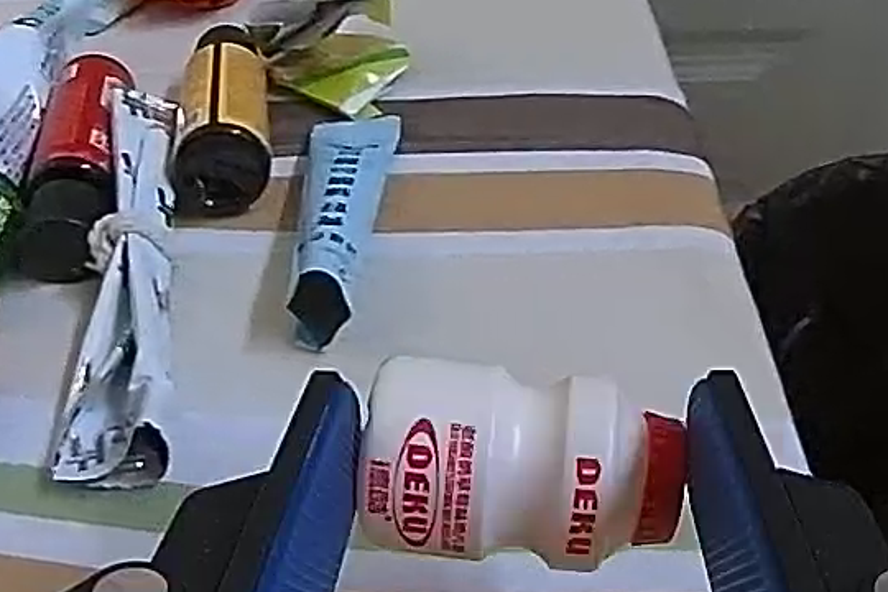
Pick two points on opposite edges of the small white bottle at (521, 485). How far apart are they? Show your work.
Actual size ≈ 2.0 cm
Endpoints: (514, 551), (532, 385)
Size in the image = sqrt((532 - 514)^2 + (551 - 385)^2) = 167 px
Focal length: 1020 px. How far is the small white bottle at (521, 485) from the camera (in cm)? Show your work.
Distance from the camera = focal length * actual size / size in the image = 1020 * 2.0 / 167 = 12.2 cm
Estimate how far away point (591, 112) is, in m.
0.28
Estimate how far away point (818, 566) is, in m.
0.08
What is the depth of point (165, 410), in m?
0.17
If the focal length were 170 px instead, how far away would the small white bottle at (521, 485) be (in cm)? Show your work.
Distance from the camera = focal length * actual size / size in the image = 170 * 2.0 / 167 = 2.0 cm
